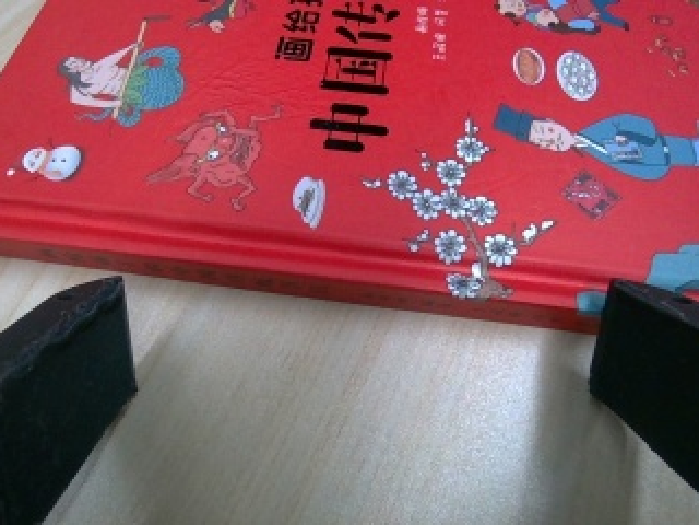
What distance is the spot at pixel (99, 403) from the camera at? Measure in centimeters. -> About 6.9 cm from the camera.
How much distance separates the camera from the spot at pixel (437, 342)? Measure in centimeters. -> It's 10.0 cm away.
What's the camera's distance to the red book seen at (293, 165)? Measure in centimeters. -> The depth is 10.4 cm.
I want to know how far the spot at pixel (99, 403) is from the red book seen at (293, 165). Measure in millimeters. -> Roughly 61 mm.
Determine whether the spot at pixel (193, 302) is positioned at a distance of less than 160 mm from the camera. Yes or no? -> Yes.
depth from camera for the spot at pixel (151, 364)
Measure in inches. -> 3.7 in, roughly.
